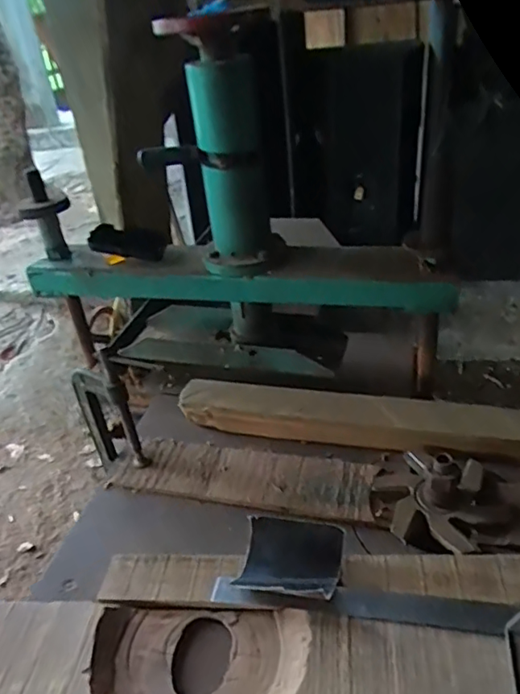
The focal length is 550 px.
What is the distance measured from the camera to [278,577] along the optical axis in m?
0.564

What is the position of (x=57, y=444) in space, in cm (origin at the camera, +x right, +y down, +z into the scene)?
(-74.8, 36.2, 203.5)

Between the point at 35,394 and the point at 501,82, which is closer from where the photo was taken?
the point at 501,82

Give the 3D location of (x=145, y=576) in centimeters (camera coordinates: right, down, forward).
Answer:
(-12.3, 24.6, 58.8)

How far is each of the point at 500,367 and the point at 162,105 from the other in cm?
161.7

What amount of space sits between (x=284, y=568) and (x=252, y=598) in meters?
0.044

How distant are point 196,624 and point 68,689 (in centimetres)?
12.5

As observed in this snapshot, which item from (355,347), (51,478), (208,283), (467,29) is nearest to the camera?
(208,283)

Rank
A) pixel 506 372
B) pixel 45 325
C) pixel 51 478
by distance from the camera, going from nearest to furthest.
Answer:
pixel 51 478, pixel 506 372, pixel 45 325

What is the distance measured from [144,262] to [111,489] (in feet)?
1.025

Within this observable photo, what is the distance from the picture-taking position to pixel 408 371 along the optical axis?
87.0cm

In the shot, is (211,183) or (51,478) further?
(51,478)

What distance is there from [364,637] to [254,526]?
0.148m

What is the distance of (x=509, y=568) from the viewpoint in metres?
0.548

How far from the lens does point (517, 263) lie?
1.934 m

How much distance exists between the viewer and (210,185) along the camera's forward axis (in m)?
0.697

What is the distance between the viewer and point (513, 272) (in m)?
1.953

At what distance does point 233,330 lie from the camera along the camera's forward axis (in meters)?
0.829

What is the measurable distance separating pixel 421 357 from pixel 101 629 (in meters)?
0.532

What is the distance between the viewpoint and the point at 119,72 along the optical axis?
0.792 m

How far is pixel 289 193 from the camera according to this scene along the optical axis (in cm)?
206.0

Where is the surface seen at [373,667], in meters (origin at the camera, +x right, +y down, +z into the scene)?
(0.098, 0.277, 0.477)
